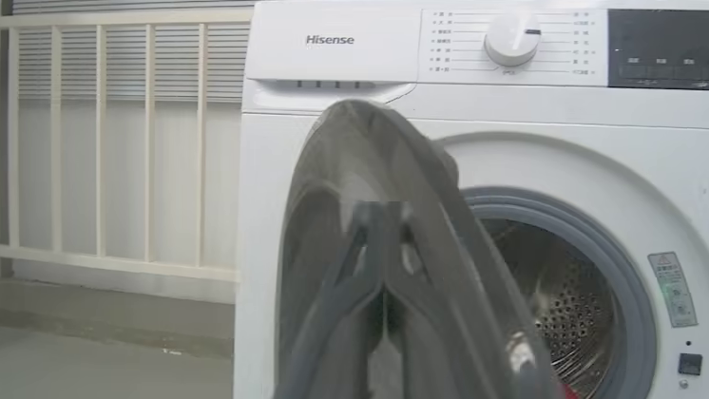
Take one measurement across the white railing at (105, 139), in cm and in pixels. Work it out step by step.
Physical span ~ 79.5 cm
Endpoints: (104, 13), (107, 269)
Span in pixels = sqrt((107 - 104)**2 + (269 - 13)**2) = 256 px
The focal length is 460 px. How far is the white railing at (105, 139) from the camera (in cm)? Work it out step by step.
Distance from the camera = focal length * physical span / span in pixels = 460 * 79.5 / 256 = 142.9 cm
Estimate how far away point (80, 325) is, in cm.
137.3
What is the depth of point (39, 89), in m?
1.46
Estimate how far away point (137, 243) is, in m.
1.45
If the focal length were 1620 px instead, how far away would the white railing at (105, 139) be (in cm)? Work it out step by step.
Distance from the camera = focal length * physical span / span in pixels = 1620 * 79.5 / 256 = 503.1 cm
